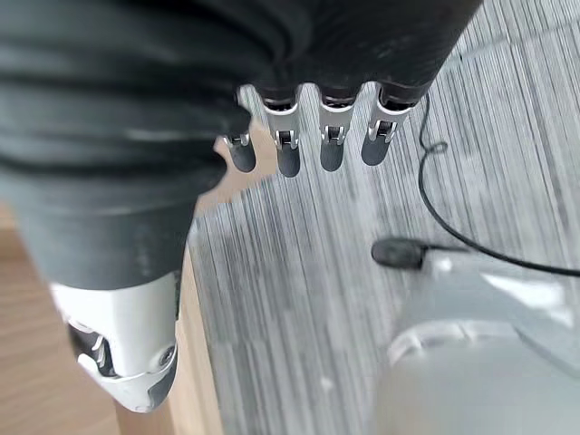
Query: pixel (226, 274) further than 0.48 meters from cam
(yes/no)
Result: yes
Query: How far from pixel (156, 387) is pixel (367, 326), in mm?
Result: ~602 millimeters
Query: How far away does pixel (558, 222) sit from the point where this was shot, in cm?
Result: ~49.0 centimeters
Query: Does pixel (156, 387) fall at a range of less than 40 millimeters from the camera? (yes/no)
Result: no
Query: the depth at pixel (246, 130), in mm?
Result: ~79 millimeters
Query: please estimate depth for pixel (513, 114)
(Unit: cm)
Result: ~51.3 centimeters
